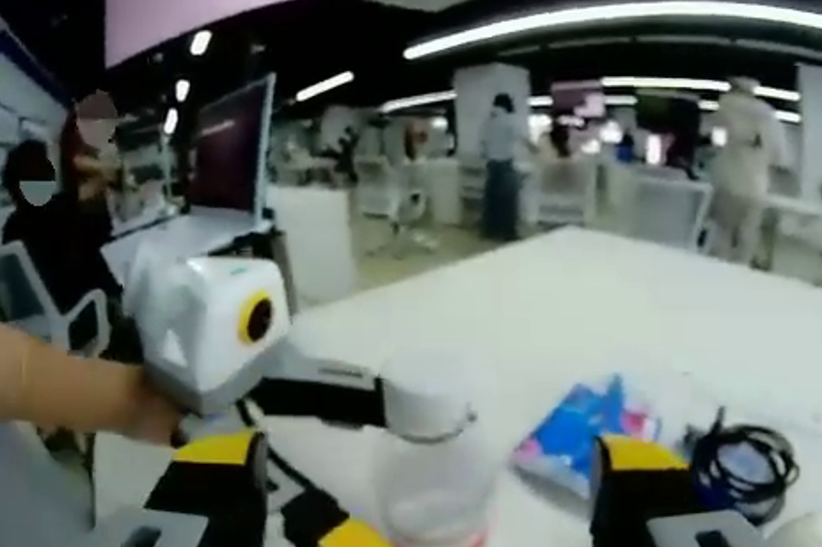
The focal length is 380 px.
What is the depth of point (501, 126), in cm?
331.7
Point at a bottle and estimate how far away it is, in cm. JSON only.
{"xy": [435, 469], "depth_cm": 12.8}
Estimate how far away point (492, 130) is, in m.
3.359
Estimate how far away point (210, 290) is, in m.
0.135
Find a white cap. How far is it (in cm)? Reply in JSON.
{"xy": [428, 388], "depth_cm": 12.4}
